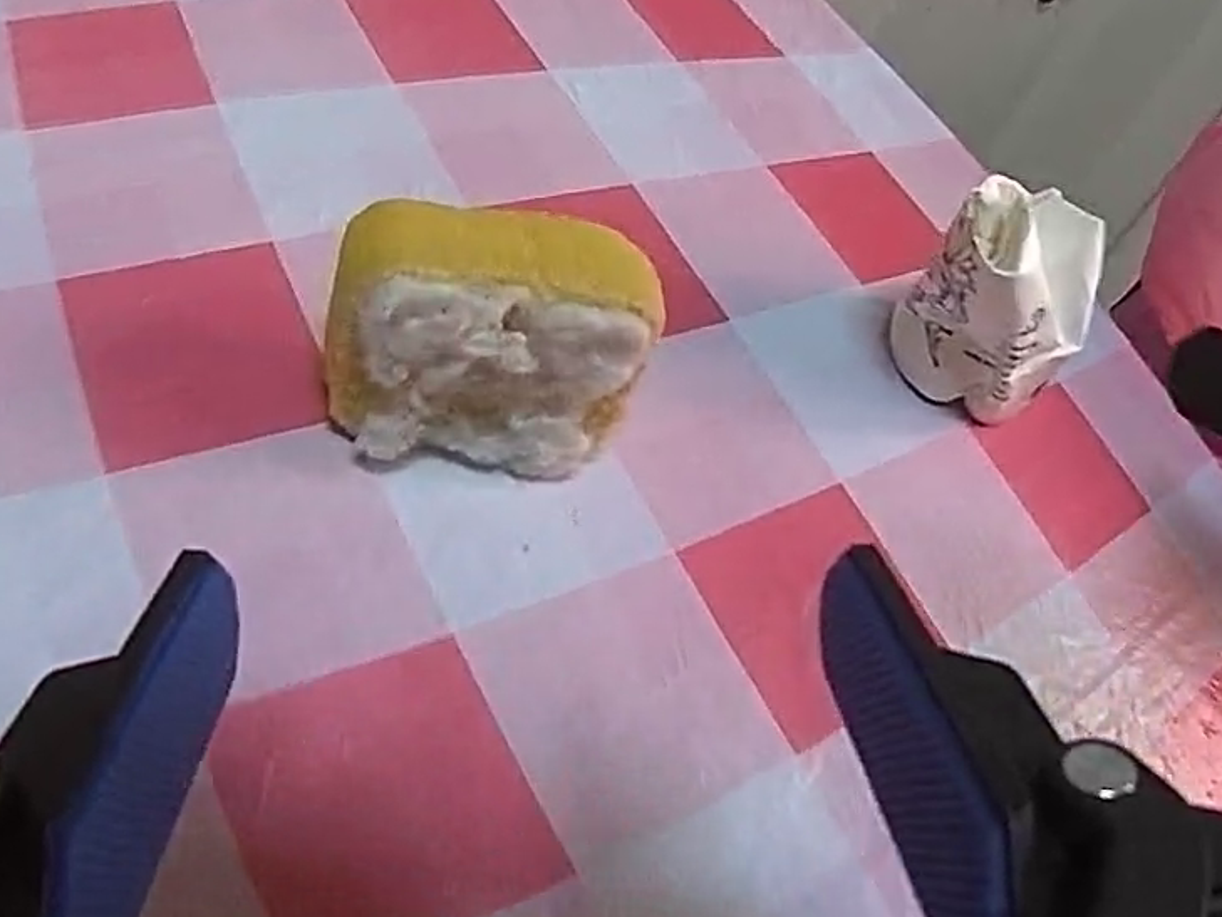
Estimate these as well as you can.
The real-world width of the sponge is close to 63 millimetres.
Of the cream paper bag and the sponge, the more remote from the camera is the cream paper bag.
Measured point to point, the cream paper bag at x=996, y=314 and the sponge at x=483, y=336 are 143 millimetres apart.
